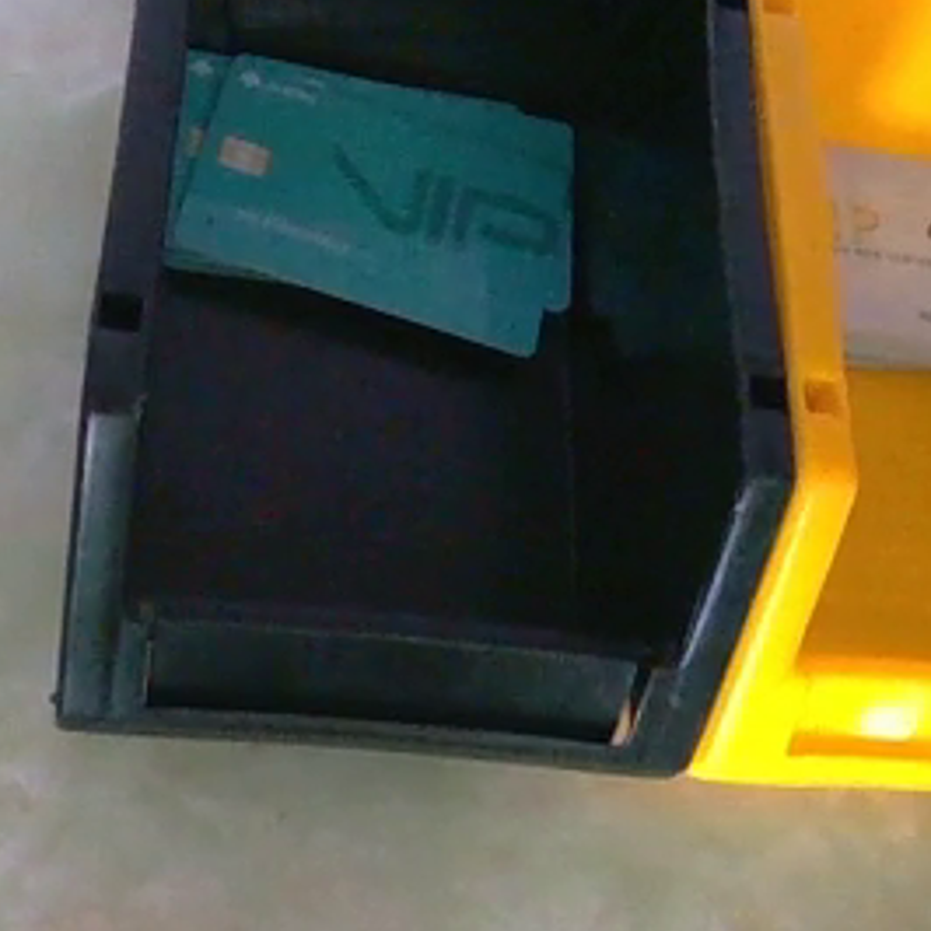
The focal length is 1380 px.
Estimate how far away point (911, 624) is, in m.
0.311
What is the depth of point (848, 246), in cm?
33.6
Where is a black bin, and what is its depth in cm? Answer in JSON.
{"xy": [365, 530], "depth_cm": 29.6}
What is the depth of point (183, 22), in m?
0.245
